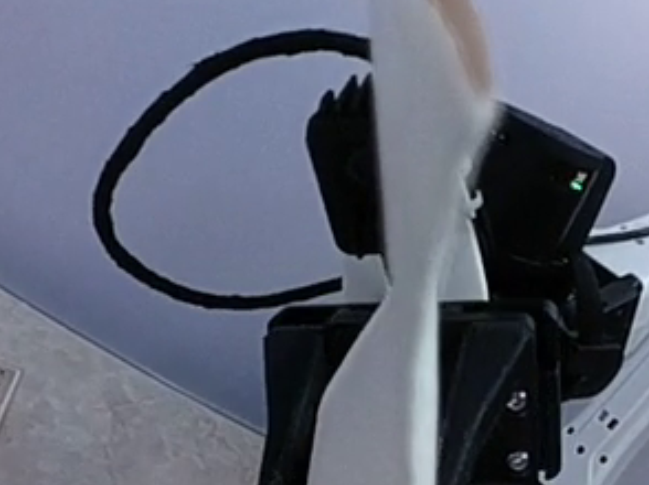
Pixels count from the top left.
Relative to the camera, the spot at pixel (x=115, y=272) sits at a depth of 800 mm.
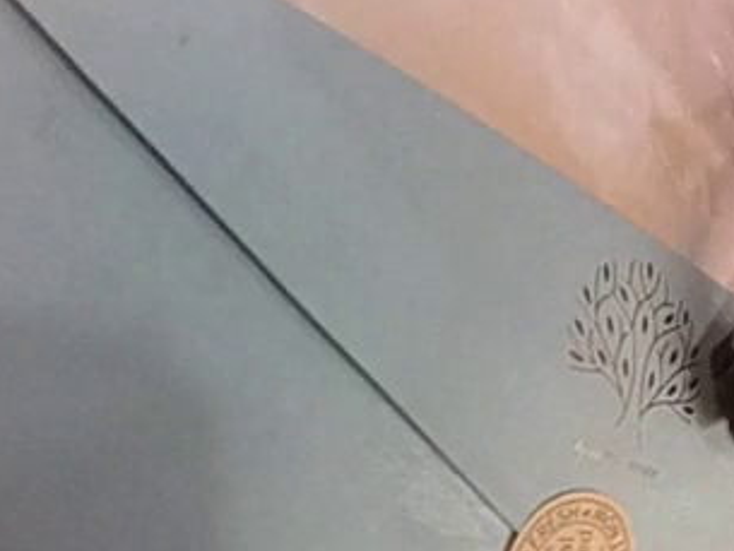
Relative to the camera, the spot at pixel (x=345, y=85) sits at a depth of 114 mm.
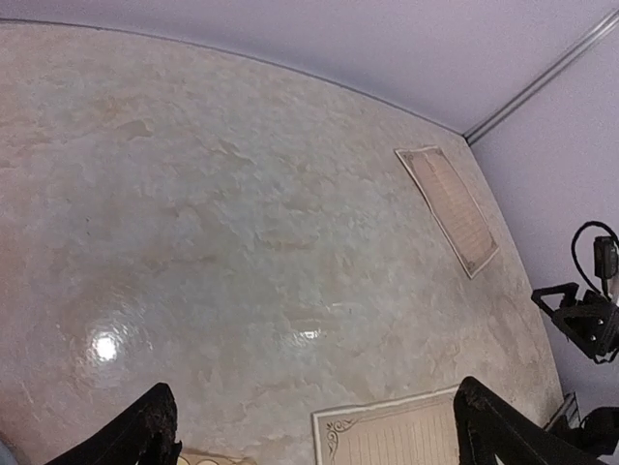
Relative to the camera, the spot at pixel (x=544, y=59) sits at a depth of 625 mm.
